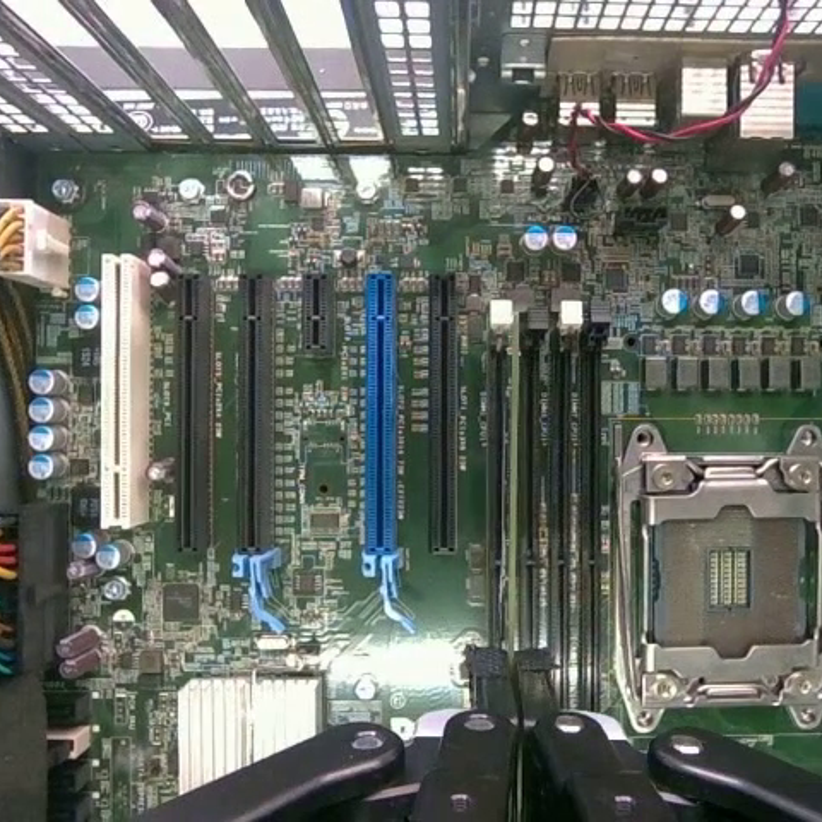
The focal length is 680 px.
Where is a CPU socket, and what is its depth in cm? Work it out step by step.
Location: (726, 574)
Endpoints: (731, 454), (736, 704)
Apparent size = √((736 - 731)² + (704 - 454)²) = 250 px
Actual size ≈ 8.3 cm
Depth = focal length × actual size / apparent size = 680 × 8.3 / 250 = 22.6 cm
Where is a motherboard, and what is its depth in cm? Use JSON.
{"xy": [627, 418], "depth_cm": 22.7}
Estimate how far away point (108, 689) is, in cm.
22.2
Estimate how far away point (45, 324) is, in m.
0.222
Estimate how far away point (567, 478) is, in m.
0.225
